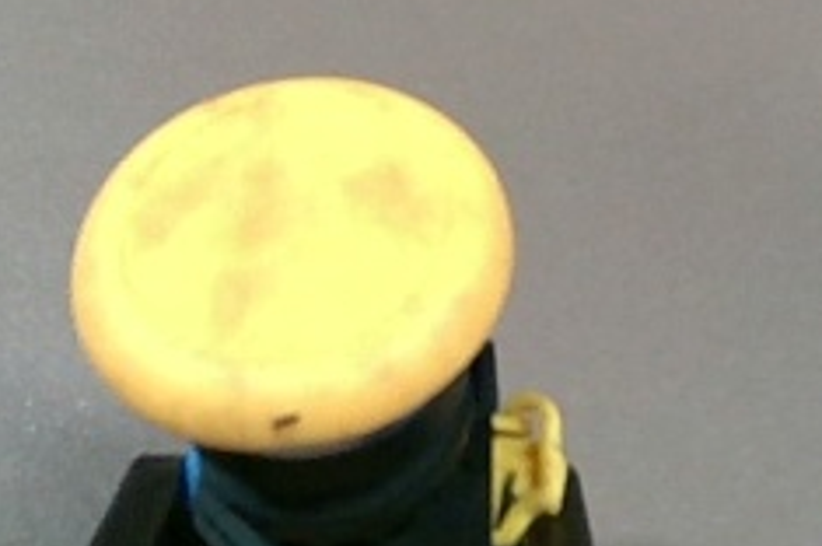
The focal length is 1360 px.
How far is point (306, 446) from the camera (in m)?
0.105
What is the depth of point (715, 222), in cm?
21.6
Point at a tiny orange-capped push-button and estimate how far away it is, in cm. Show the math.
Position in the image: (292, 264)
Edges: (75, 266), (512, 266)
Size in pixels = 512 − 75 = 437 px
True size ≈ 3.6 cm
Distance from the camera = focal length × true size / size in pixels = 1360 × 3.6 / 437 = 11.2 cm
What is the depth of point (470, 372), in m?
0.139
